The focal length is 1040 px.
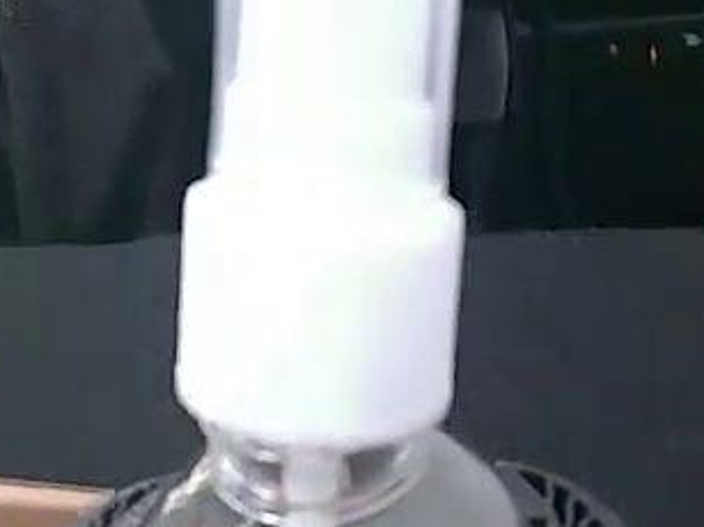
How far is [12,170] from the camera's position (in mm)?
632

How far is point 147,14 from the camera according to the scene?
57.4cm

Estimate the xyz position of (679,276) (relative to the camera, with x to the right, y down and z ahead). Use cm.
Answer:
(9.4, 0.4, 29.6)

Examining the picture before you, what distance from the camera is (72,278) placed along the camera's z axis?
1.165ft

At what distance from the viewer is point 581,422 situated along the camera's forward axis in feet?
0.829

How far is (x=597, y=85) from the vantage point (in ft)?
4.653

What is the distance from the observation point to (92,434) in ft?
0.924

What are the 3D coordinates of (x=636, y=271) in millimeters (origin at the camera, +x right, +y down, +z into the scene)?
(83, 2, 301)

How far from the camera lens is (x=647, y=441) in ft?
0.801

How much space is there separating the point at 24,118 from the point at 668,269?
0.410 metres

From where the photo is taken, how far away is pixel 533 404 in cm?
26.1

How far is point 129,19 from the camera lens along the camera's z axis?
0.572 meters

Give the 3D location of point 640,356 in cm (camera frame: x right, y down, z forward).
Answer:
(7.6, 2.4, 27.0)
